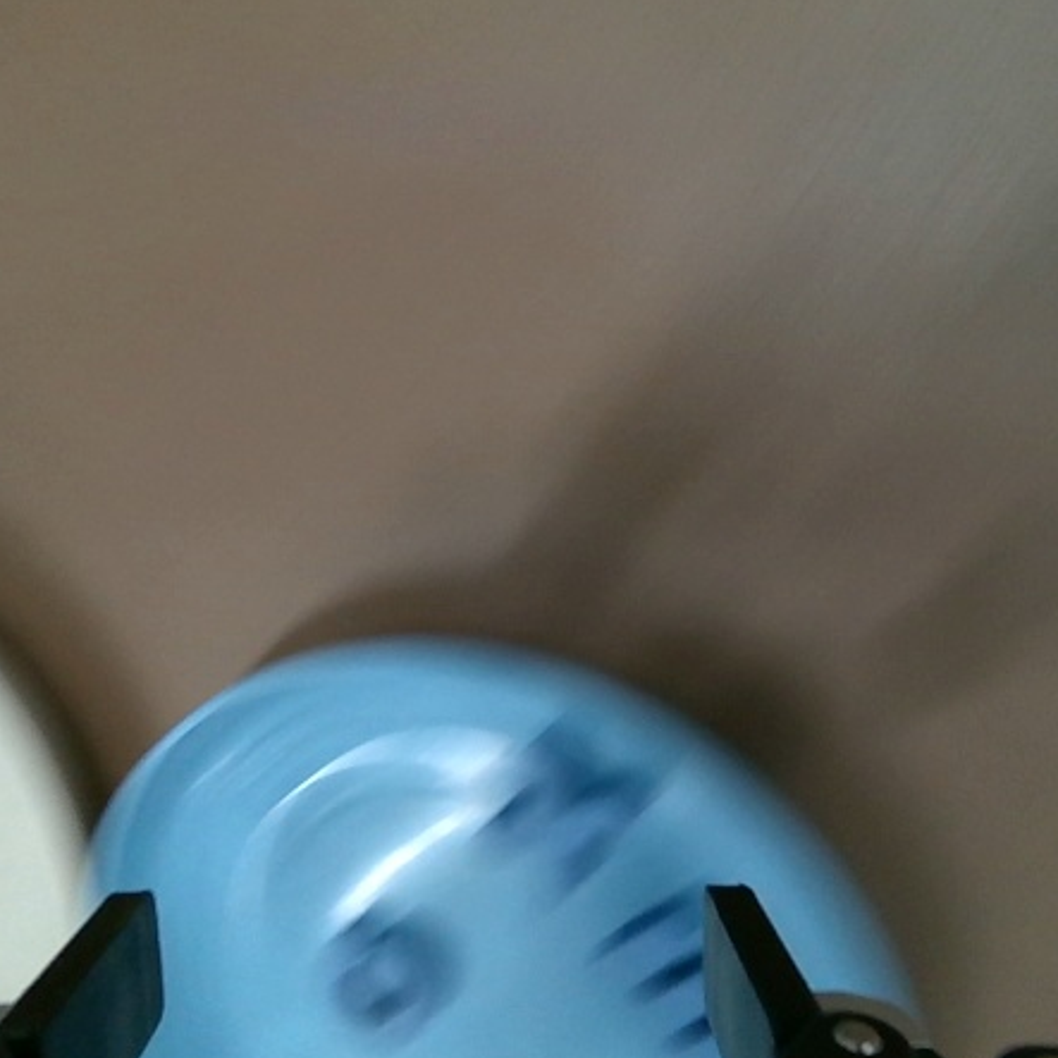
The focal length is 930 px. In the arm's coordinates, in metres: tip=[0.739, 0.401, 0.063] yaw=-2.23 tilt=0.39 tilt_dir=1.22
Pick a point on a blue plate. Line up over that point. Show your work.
Blue plate: pixel (428, 858)
Where the gripper would land: (532, 770)
Error right in the picture ≈ -0.027 m
Error up in the picture ≈ -0.029 m
Picture right, in the arm's axes = (cos(yaw), sin(yaw)) = (cos(-2.23), sin(-2.23)) = (-0.612, -0.790)
Picture up, in the arm's axes = (-sin(yaw), cos(yaw)) = (0.790, -0.612)
Move = error right · picture right + error up · picture up = -0.027 · (-0.612, -0.790) + (-0.029) · (0.790, -0.612) = (-0.006, 0.039) m
Goal = tip + move = (0.739, 0.401) + (-0.006, 0.039) = (0.733, 0.440) m
Distance to move = √((-0.006)² + 0.039²) = 0.039 m
Lined up before the move (within 0.02 m)? 0.039 ≥ 0.02, so no
